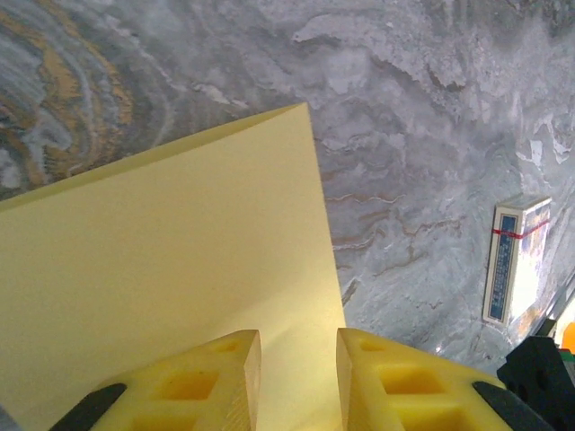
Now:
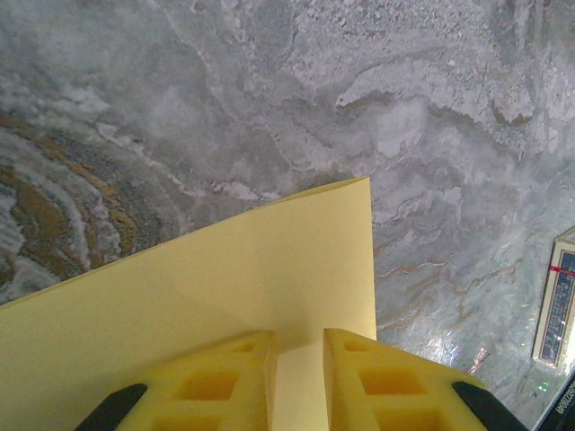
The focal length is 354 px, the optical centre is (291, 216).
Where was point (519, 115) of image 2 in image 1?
[453, 82]
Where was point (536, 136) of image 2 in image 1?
[470, 105]
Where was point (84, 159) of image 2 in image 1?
[94, 40]
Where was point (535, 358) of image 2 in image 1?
[485, 318]
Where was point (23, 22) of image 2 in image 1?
out of view
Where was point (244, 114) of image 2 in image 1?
[218, 31]
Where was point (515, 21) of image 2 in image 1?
[443, 1]
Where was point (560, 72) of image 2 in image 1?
[487, 52]
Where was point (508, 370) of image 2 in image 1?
[460, 324]
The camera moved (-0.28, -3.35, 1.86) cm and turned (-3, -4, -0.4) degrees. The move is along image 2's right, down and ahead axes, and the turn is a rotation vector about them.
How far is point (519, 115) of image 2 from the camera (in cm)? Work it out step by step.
Same point in image 1: (453, 82)
Lens distortion: small
Without the rotation = (453, 82) rotated by (3, 4, 0.4) degrees = (489, 56)
Parallax in y = 56 − 115 = -59 px
Pixels from centre = 56 − 216 = -160 px
Depth = (focal length × move down − pixels from centre × move ahead) ÷ parallax = (354 × (-3.35) − (-160) × 1.86) ÷ (-59) = (-1185.9 − (-297.6)) ÷ (-59) = -888.3 ÷ (-59) = 15.1 cm
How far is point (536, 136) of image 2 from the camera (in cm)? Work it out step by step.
Same point in image 1: (470, 105)
Lens distortion: small
Without the rotation = (470, 105) rotated by (3, 4, 0.4) degrees = (507, 81)
Parallax in y = 81 − 136 = -55 px
Pixels from centre = 81 − 216 = -135 px
Depth = (focal length × move down − pixels from centre × move ahead) ÷ parallax = (354 × (-3.35) − (-135) × 1.86) ÷ (-55) = (-1185.9 − (-251.1)) ÷ (-55) = -934.8 ÷ (-55) = 17.0 cm
